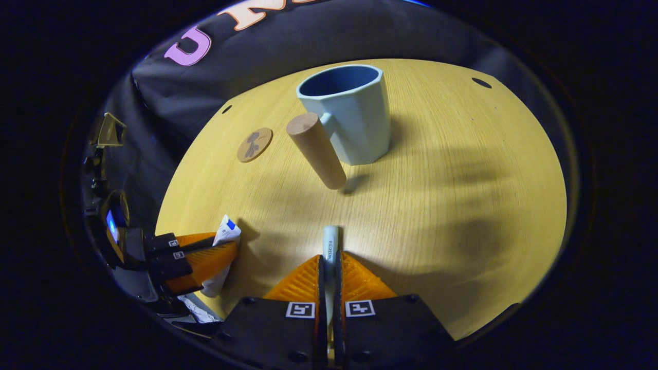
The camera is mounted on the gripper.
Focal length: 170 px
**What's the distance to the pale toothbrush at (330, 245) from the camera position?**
~5.5 in

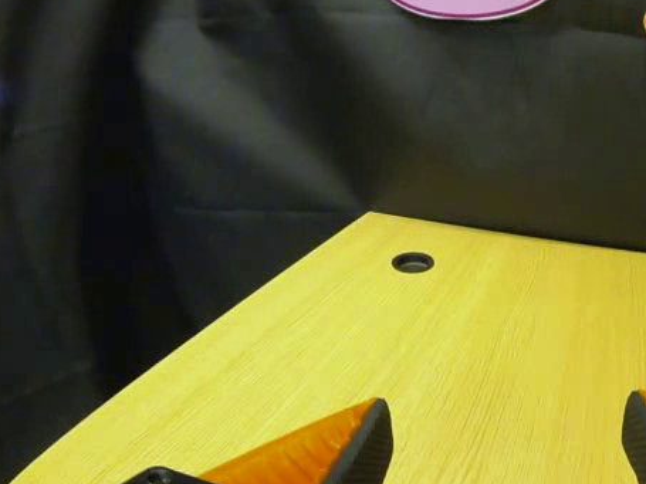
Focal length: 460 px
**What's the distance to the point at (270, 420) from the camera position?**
~13.6 in

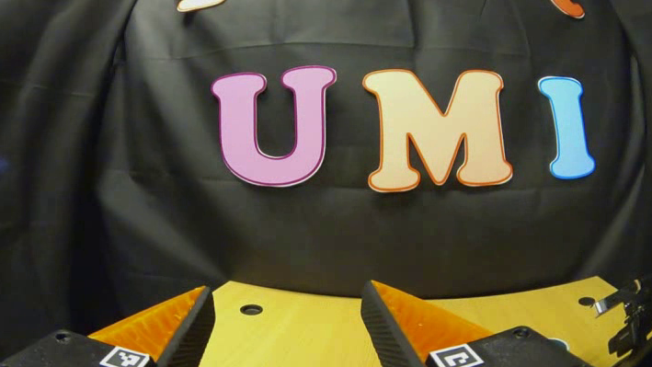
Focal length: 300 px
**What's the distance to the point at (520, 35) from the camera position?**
~21.6 in

